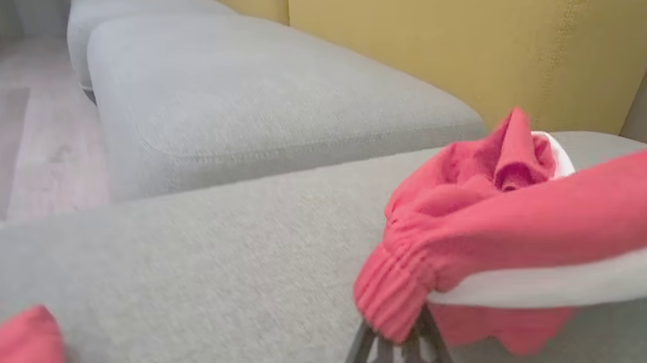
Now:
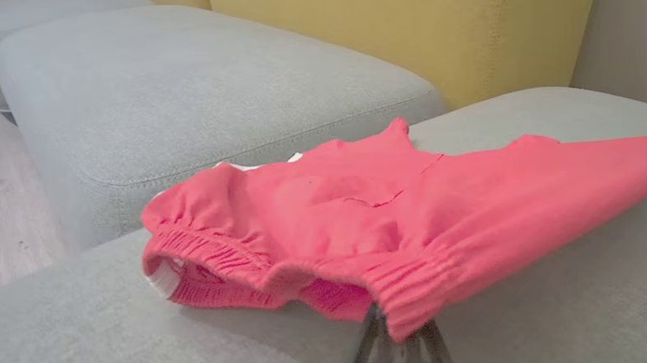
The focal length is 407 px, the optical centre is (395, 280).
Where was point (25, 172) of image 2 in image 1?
[93, 146]
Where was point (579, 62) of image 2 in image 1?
[629, 117]
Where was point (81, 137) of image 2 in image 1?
[151, 112]
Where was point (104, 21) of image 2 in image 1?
[191, 21]
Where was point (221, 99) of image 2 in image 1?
[282, 98]
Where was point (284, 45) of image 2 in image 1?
[348, 62]
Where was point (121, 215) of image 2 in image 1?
[171, 184]
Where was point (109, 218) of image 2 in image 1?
[159, 184]
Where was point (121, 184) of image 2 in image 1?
[177, 155]
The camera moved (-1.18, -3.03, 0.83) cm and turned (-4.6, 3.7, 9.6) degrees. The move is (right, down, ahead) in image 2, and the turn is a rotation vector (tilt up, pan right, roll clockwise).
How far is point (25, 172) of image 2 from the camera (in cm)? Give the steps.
In image 1: (93, 146)
Lens distortion: too large to triangulate
Depth ≈ 110.8 cm
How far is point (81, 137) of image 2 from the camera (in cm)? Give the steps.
In image 1: (151, 112)
Lens distortion: too large to triangulate
Depth ≈ 47.9 cm
